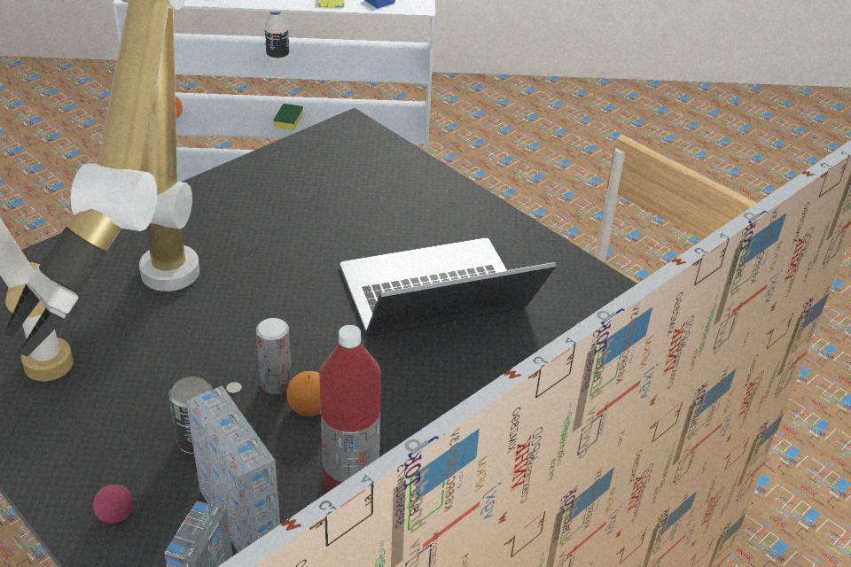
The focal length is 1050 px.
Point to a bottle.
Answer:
(349, 408)

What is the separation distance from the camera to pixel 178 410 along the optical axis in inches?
63.11

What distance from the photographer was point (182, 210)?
6.219 ft

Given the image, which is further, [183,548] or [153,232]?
[153,232]

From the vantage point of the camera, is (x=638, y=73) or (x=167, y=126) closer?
(x=167, y=126)

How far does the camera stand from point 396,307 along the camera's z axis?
70.53 inches

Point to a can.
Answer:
(274, 355)

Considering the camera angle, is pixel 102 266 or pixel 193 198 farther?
pixel 193 198

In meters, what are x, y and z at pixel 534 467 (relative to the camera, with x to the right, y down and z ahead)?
(0.129, 0.217, 1.241)

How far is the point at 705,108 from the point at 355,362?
3.296m

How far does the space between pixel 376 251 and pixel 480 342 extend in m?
0.323

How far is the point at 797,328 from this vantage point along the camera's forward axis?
1710mm

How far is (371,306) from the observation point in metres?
1.944

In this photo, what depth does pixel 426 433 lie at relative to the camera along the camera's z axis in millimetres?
1040

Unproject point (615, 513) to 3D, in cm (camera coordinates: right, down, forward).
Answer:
(27.8, 33.6, 153.7)

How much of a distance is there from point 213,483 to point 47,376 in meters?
0.436

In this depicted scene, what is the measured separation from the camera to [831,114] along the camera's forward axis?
4.389 meters

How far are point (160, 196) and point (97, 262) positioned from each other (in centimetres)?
39.9

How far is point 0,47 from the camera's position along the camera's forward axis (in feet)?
14.658
